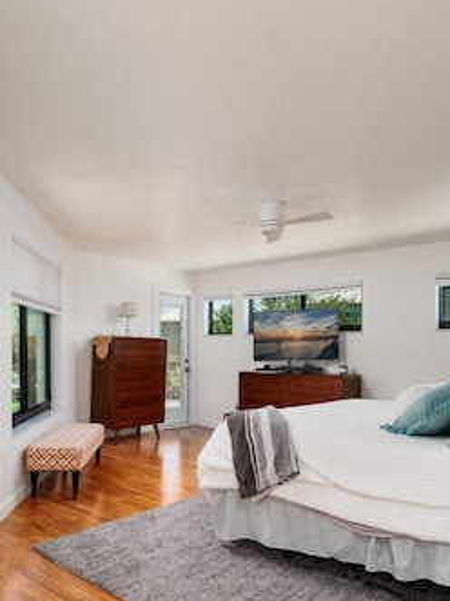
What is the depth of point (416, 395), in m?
2.967
